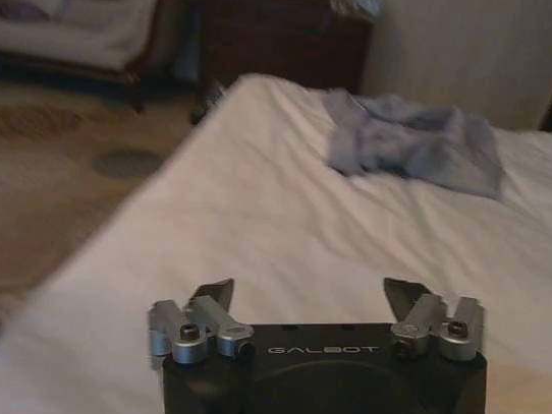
Prompt: Are the camera and the small grey garment near (419, 141) less than 0.44 metres apart? It may not be in the frame, in which case answer 'not visible'.
Response: no

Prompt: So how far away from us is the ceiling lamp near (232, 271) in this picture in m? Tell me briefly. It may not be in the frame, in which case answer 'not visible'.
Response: not visible

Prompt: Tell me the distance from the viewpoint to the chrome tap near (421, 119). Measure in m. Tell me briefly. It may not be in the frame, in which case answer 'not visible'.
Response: not visible

